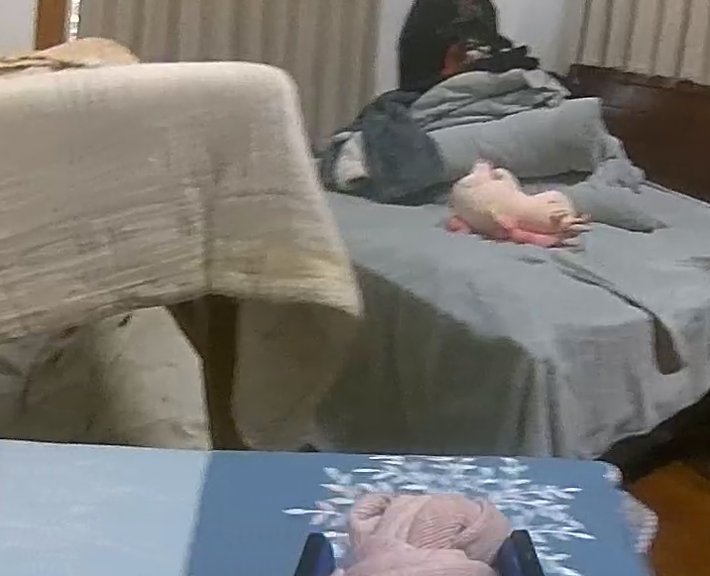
1. At what distance from the camera does the spot at (554, 419) appear?
35 in
2. which one is more distant the spot at (532, 252) or the spot at (650, 222)
the spot at (650, 222)
3. Taking the spot at (641, 397) as the closer one, how much farther is the spot at (411, 241)?
8 in
